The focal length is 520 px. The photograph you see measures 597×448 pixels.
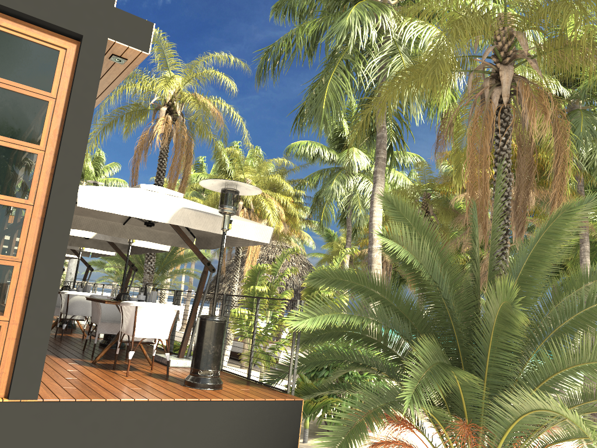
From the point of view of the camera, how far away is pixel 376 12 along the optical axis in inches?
509

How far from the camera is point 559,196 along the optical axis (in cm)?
860

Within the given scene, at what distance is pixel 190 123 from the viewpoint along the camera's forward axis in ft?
71.8

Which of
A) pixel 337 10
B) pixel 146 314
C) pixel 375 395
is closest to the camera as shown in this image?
pixel 375 395

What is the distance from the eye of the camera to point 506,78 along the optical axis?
881 centimetres

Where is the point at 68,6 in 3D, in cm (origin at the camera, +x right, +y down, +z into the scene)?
(-191, -172, 429)

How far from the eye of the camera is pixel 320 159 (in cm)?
3260

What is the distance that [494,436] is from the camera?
5701 mm

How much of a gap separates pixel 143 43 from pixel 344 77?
9.81 m

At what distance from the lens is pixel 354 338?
7.24m

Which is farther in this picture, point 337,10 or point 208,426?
point 337,10

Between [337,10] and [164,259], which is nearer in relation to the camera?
[337,10]

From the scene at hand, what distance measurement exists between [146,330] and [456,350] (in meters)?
3.74

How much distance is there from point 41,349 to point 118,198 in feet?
6.35

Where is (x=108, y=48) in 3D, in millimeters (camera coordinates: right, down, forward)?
(-1694, -1481, 4614)

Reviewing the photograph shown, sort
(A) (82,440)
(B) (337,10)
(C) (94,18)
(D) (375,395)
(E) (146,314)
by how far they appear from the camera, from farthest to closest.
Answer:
(B) (337,10), (E) (146,314), (D) (375,395), (C) (94,18), (A) (82,440)

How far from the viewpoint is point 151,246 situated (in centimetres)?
907

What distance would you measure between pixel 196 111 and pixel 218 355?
14688mm

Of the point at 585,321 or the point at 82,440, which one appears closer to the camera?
the point at 82,440

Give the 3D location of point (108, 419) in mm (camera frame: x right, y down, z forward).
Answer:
(-1544, 1667, 4194)

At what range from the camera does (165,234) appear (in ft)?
26.9

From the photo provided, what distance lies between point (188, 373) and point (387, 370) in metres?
2.42

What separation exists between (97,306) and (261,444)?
3.15 metres
